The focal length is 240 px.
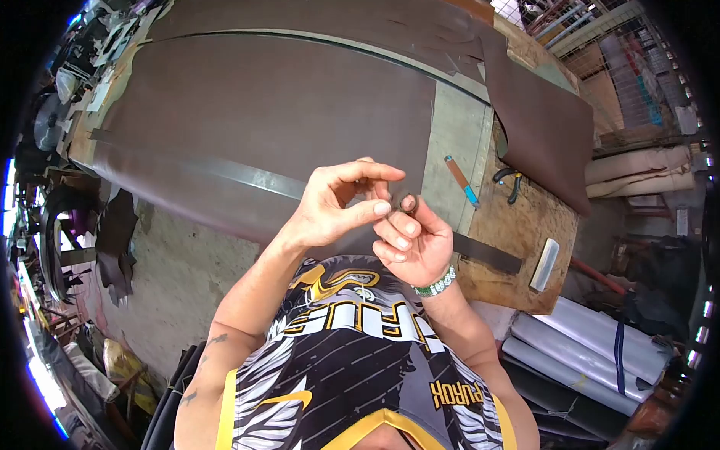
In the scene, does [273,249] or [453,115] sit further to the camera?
[453,115]

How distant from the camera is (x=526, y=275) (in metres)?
0.63

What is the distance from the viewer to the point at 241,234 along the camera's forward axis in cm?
52.9

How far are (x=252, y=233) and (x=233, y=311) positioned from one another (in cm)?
26.5

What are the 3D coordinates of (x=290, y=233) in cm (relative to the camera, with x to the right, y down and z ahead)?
(-8.1, 0.9, 26.5)

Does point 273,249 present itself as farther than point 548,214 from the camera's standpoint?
No

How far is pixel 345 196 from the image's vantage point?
0.29m

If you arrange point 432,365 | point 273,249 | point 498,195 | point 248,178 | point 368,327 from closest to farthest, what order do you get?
point 432,365, point 368,327, point 273,249, point 248,178, point 498,195

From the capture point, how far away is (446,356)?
22.9 centimetres

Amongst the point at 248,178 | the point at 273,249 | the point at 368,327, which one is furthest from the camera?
the point at 248,178

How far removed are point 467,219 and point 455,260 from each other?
0.11 m

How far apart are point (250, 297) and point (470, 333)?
0.34 m

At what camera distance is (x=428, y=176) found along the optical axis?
557 mm

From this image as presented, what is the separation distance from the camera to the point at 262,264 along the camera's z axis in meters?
0.28

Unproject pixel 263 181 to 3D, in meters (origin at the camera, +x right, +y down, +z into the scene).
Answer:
(-0.229, -0.105, 0.517)

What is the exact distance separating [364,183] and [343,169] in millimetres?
60

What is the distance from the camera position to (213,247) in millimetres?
1291

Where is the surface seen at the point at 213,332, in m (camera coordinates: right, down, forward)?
(-0.228, 0.164, 0.284)

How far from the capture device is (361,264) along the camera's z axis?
40.4 cm

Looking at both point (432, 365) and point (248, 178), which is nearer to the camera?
point (432, 365)

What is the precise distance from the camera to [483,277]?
0.61 metres

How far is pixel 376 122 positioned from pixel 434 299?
1.383ft

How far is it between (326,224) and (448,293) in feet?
0.66
